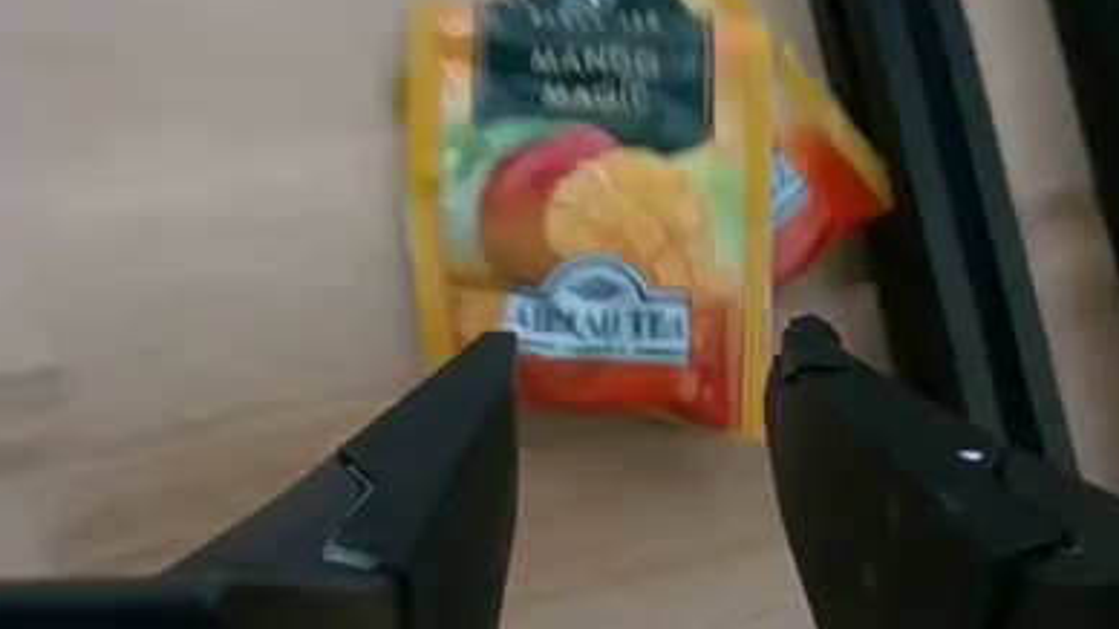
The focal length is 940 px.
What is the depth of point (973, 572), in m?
0.063
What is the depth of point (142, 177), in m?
0.171
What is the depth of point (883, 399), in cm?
8.5
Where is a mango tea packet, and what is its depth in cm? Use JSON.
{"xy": [592, 168], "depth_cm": 17.6}
